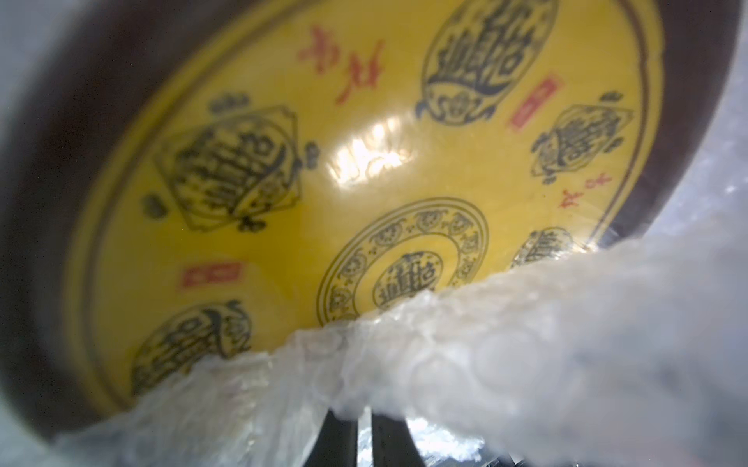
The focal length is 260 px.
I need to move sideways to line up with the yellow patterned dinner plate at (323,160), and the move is 1.1 cm to the left.
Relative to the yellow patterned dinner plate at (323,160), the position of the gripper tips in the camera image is lower.
